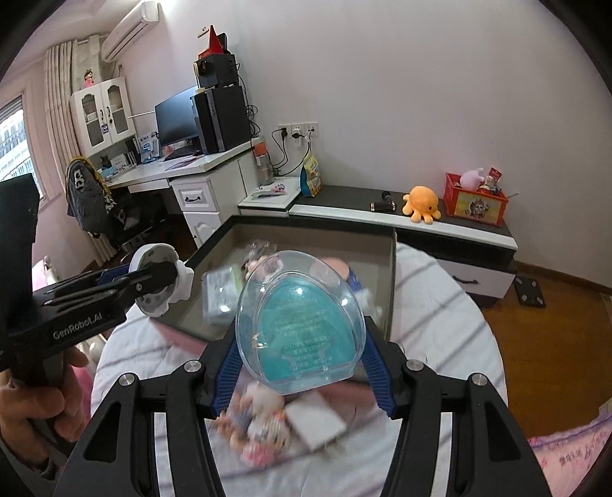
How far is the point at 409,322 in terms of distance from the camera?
0.26 m

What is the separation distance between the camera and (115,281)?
4.47 inches

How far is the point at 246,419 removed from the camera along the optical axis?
0.18m

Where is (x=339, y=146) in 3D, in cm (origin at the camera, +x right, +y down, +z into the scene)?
(21.5, -65.4, 121.2)

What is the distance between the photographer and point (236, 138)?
1.16 m

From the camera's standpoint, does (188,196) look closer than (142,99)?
Yes

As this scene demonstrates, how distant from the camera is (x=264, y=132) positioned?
130.6 centimetres

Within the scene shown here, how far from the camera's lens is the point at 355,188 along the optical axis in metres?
1.31

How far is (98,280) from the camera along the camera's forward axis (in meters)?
0.14

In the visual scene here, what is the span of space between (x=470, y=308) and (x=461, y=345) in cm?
6.5

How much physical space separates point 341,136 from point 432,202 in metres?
0.62

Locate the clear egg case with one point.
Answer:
[300, 325]

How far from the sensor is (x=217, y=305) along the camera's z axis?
0.28 m

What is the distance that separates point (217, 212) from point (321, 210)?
520 mm

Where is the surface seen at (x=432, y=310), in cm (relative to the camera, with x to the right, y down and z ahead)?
(16.7, 6.2, 26.5)

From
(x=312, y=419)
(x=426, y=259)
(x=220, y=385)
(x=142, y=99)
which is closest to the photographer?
(x=220, y=385)

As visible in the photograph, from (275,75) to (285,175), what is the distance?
2.166ft
